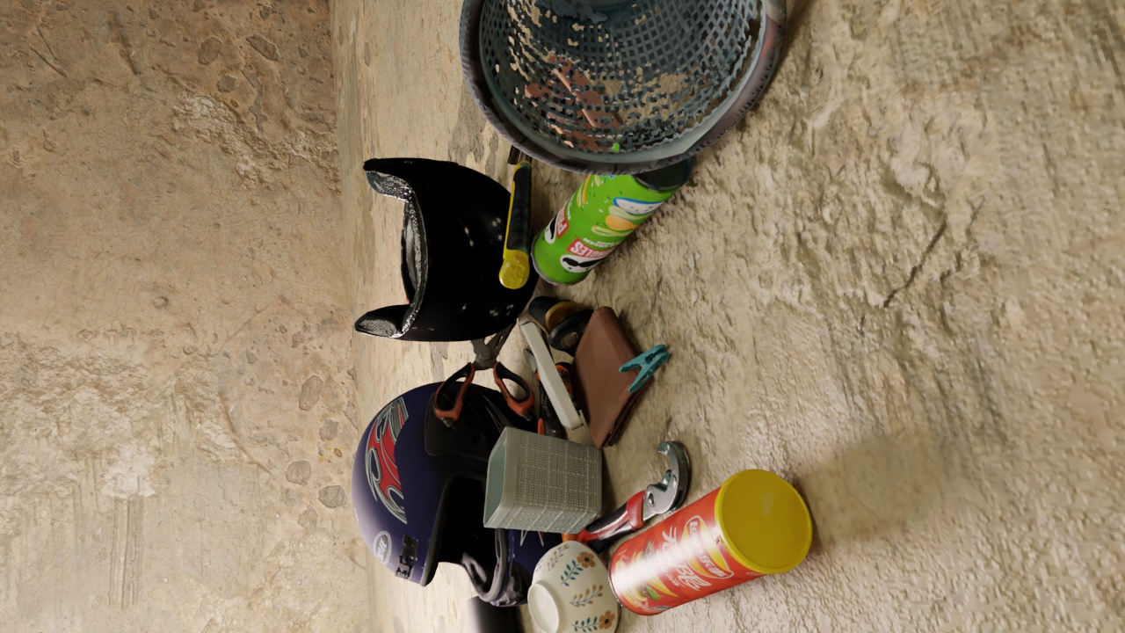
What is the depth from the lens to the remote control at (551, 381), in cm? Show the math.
Edge pixels: (523, 319), (576, 429)
True size across the line of sight ≈ 13.2 cm
Apparent size = sqrt((576 - 523)^2 + (429 - 319)^2) = 122 px
Focal length ≈ 810 px
Distance = focal length * true size / apparent size = 810 * 13.2 / 122 = 87.6 cm
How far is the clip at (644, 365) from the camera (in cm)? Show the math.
Edge pixels: (621, 372), (665, 345)
True size across the line of sight ≈ 4.8 cm
Apparent size = sqrt((665 - 621)^2 + (372 - 345)^2) = 52 px
Distance = focal length * true size / apparent size = 810 * 4.8 / 52 = 74.8 cm
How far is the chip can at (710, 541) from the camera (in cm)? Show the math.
Edge pixels: (609, 572), (807, 507)
True size across the line of sight ≈ 16.4 cm
Apparent size = sqrt((807 - 609)^2 + (572 - 507)^2) = 208 px
Distance = focal length * true size / apparent size = 810 * 16.4 / 208 = 63.9 cm
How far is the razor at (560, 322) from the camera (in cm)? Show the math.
Edge pixels: (527, 310), (584, 332)
True size across the line of sight ≈ 7.1 cm
Apparent size = sqrt((584 - 527)^2 + (332 - 310)^2) = 61 px
Distance = focal length * true size / apparent size = 810 * 7.1 / 61 = 94.3 cm
